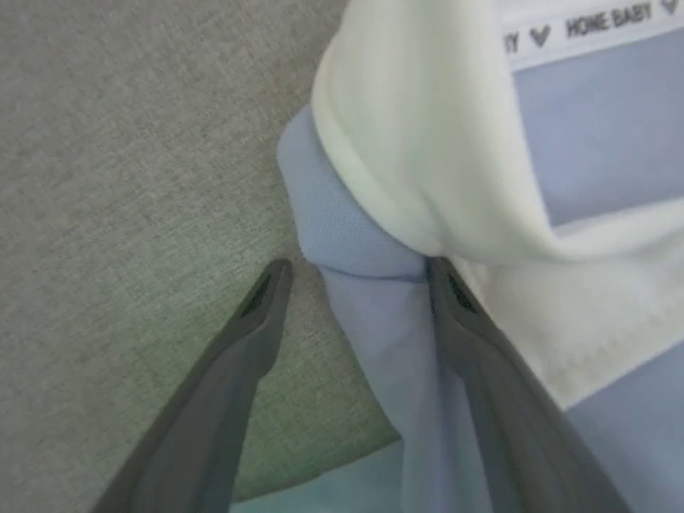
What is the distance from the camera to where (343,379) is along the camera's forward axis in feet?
0.331

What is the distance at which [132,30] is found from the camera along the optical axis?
0.086 metres

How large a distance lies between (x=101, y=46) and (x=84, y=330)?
3.11 inches

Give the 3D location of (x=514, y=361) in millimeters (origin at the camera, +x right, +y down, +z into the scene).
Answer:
(34, 21, 69)

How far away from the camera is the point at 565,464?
0.053 meters

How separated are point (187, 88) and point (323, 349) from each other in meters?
0.079

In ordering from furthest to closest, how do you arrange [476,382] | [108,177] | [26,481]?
[26,481], [108,177], [476,382]

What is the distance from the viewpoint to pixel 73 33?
0.087 m

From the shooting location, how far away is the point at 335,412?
0.103m

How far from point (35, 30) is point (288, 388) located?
0.120 m

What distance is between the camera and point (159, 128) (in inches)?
3.52

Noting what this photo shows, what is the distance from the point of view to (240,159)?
0.090m

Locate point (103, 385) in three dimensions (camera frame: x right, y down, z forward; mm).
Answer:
(-71, 39, 104)

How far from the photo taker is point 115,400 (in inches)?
4.13

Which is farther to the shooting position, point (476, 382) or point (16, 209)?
point (16, 209)

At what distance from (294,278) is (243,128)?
4.2 cm
